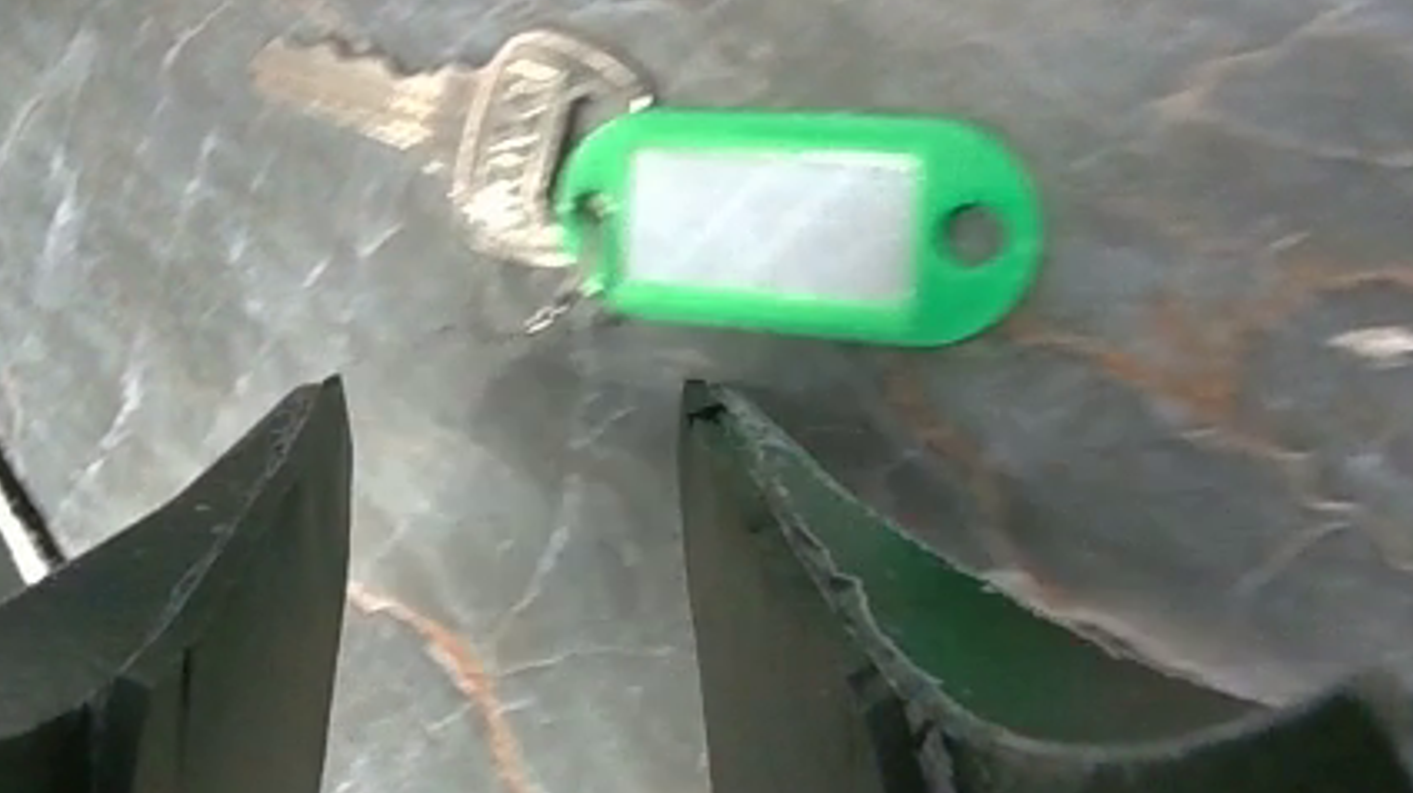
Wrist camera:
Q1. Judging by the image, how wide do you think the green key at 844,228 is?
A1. I'd estimate 2.2 centimeters.

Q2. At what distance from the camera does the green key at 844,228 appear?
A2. Its depth is about 14.3 centimeters.

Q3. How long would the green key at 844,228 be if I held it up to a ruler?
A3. Probably 5.1 centimeters.

